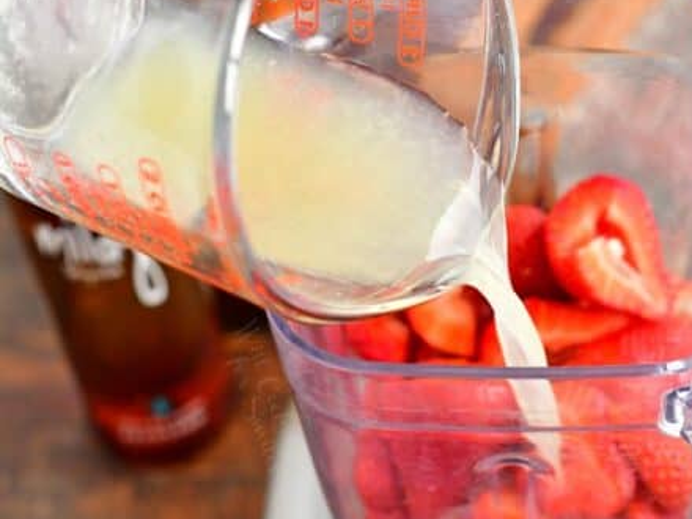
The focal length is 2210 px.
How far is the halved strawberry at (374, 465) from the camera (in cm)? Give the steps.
Edge pixels: (361, 432), (384, 510)
Physical size ≈ 2.7 cm
Size in pixels = √((384 − 361)² + (510 − 432)²) = 81 px
Depth = focal length × physical size ÷ size in pixels = 2210 × 2.7 ÷ 81 = 73.7 cm
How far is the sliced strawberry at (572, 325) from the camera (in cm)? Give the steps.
Edge pixels: (543, 345), (631, 317)
Physical size ≈ 3.0 cm
Size in pixels = √((631 − 543)² + (345 − 317)²) = 92 px
Depth = focal length × physical size ÷ size in pixels = 2210 × 3.0 ÷ 92 = 72.1 cm
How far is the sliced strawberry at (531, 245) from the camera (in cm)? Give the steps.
Edge pixels: (519, 203), (538, 297)
Physical size ≈ 3.2 cm
Size in pixels = √((538 − 519)² + (297 − 203)²) = 96 px
Depth = focal length × physical size ÷ size in pixels = 2210 × 3.2 ÷ 96 = 73.7 cm
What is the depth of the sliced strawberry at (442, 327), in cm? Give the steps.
Edge pixels: (405, 318), (478, 318)
Physical size ≈ 2.4 cm
Size in pixels = 478 − 405 = 73 px
Depth = focal length × physical size ÷ size in pixels = 2210 × 2.4 ÷ 73 = 72.7 cm
